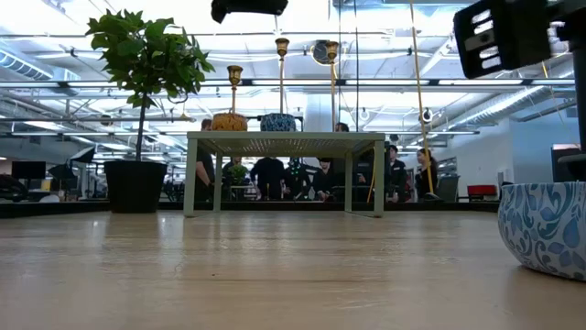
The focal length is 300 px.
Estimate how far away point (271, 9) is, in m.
0.42
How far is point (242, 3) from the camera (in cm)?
41.3
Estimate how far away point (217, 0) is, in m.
0.44
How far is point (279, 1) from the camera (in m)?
0.40
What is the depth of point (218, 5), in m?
0.46
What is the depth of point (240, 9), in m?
0.42
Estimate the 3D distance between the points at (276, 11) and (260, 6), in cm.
2.4
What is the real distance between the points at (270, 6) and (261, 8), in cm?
1.3
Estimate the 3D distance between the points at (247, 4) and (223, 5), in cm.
7.8
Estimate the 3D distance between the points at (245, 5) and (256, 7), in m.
0.01
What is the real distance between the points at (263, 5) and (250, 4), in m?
0.02
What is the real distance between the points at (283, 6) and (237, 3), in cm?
6.5
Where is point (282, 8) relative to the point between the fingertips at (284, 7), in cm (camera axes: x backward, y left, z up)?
-0.8, 0.3, 0.3
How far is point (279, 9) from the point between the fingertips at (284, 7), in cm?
1.0
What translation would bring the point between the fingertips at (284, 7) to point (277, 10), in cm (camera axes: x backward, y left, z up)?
-0.7, 0.9, 0.0
